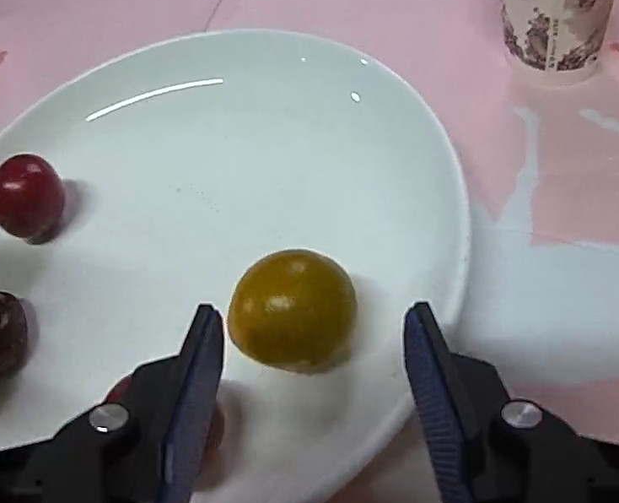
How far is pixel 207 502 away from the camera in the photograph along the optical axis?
0.491ft

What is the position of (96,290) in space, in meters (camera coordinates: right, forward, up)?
(-0.094, 0.216, -0.019)

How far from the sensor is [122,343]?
199 mm

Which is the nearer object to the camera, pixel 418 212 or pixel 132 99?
pixel 418 212

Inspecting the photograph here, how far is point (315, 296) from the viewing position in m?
0.15

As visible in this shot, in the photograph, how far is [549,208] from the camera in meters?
0.19

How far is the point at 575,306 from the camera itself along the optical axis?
0.17 meters

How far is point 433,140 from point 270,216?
2.96 inches

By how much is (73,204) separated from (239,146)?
0.304 feet

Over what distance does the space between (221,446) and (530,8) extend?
8.74 inches

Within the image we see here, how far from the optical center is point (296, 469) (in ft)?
0.48

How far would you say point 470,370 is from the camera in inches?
3.67

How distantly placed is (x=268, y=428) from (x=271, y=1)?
261mm

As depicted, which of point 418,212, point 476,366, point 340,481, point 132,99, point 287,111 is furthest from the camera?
point 132,99

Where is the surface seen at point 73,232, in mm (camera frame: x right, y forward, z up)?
(-116, 238, 7)

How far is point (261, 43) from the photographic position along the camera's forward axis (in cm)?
25.2

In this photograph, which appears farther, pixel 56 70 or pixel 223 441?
pixel 56 70

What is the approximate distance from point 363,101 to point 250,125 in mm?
59

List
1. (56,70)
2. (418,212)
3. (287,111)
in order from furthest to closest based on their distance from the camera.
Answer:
1. (56,70)
2. (287,111)
3. (418,212)

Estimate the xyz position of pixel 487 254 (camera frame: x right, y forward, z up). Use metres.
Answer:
(0.067, 0.189, -0.002)

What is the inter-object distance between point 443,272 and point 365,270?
0.123ft

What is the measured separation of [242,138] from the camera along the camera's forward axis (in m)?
0.24

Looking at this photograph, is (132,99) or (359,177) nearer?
(359,177)
